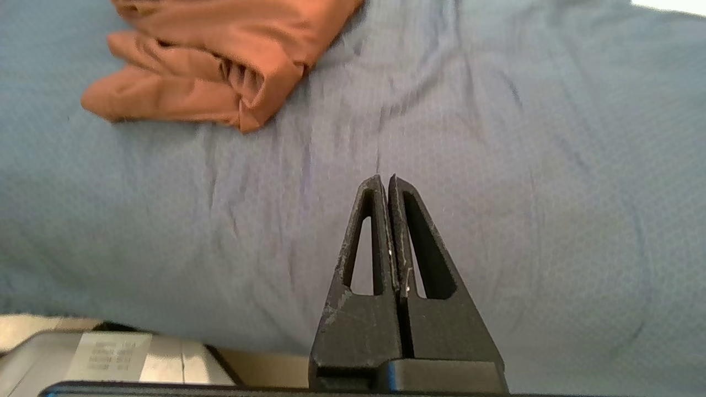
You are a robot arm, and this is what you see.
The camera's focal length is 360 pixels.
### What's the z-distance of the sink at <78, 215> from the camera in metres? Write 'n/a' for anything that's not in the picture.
n/a

